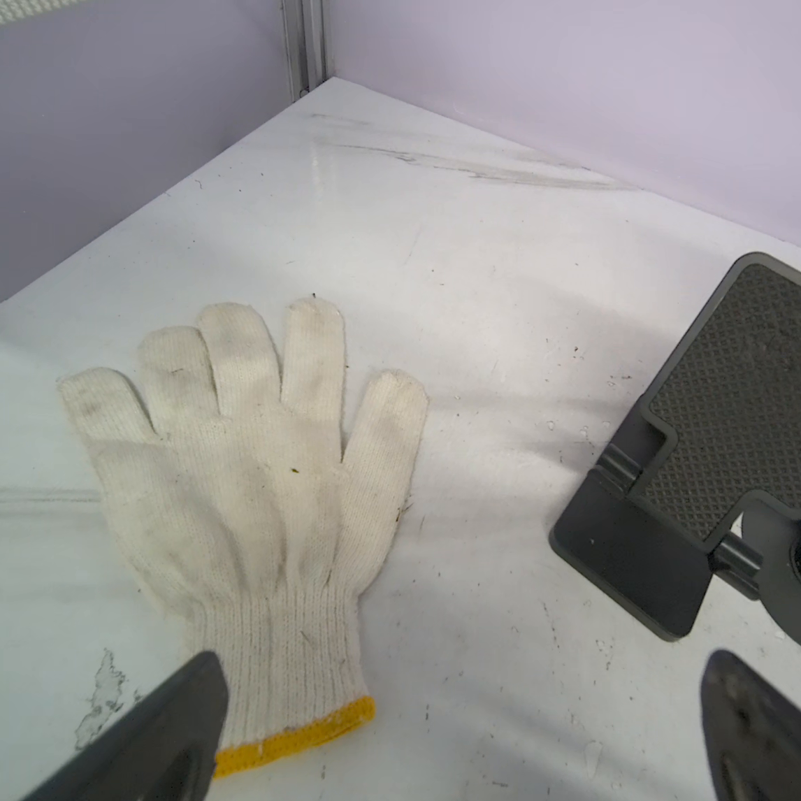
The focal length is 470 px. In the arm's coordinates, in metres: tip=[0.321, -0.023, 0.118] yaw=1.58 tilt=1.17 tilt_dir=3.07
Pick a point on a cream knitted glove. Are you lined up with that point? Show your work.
Cream knitted glove: pixel (249, 465)
Spot straight below the gripper: (426, 745)
Offset right in the picture: about -0.085 m
Offset up in the picture: about 0.097 m
Picture right, in the arm's axes = (cos(yaw), sin(yaw)) = (cos(1.58), sin(1.58)) = (-0.009, 1.000)
Picture up, in the arm's axes = (-sin(yaw), cos(yaw)) = (-1.000, -0.009)
Move = offset right * picture right + offset up * picture up = -0.085 * (-0.009, 1.000) + 0.097 * (-1.000, -0.009) = (-0.096, -0.086) m
Goal = tip + move = (0.321, -0.023) + (-0.096, -0.086) = (0.225, -0.109) m
Length of the move = sqrt((-0.096)^2 + (-0.086)^2) = 0.129 m
Lined up (within 0.02 m)? 0.129 >= 0.02, so no
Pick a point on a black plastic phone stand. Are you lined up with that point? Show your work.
Black plastic phone stand: pixel (774, 407)
Spot straight below the gripper: (426, 745)
Offset right in the picture: about 0.109 m
Offset up in the picture: about 0.084 m
Picture right, in the arm's axes = (cos(yaw), sin(yaw)) = (cos(1.58), sin(1.58)) = (-0.009, 1.000)
Picture up, in the arm's axes = (-sin(yaw), cos(yaw)) = (-1.000, -0.009)
Move = offset right * picture right + offset up * picture up = 0.109 * (-0.009, 1.000) + 0.084 * (-1.000, -0.009) = (-0.085, 0.108) m
Goal = tip + move = (0.321, -0.023) + (-0.085, 0.108) = (0.236, 0.085) m
Length of the move = sqrt((-0.085)^2 + 0.108^2) = 0.137 m
Lined up (within 0.02 m)? 0.137 >= 0.02, so no
